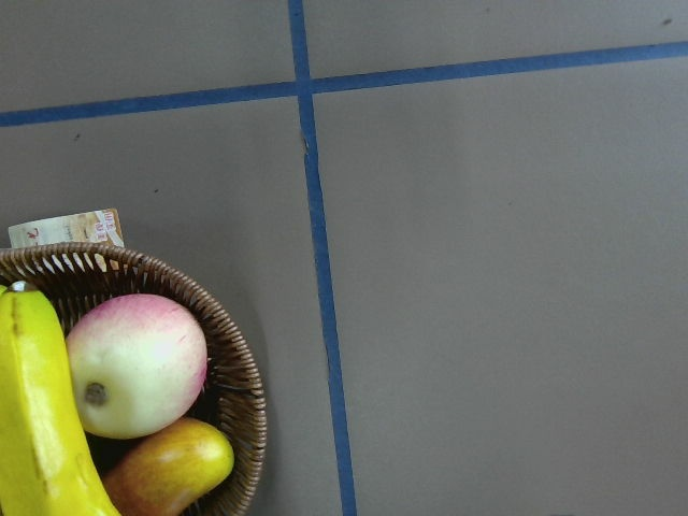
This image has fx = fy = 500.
Q1. Along the viewing direction, how far away is the pink-white fruit near (134, 366)? No need to be exact.
A1. roughly 0.28 meters

Q2. Along the viewing direction, how far away is the spot at pixel (356, 131)? No need to be exact.
A2. roughly 0.35 meters

Q3. Along the viewing direction, how far away is the spot at pixel (89, 214)? No need to be exact.
A3. roughly 0.34 meters

Q4. Along the viewing direction, how far away is the spot at pixel (312, 201)? No need to be exact.
A4. roughly 0.35 meters

Q5. Along the viewing direction, how far away is the spot at pixel (296, 44)? No need to be exact.
A5. roughly 0.34 meters

Q6. Along the viewing direction, how far away is the spot at pixel (476, 360)? No need to be exact.
A6. roughly 0.36 meters

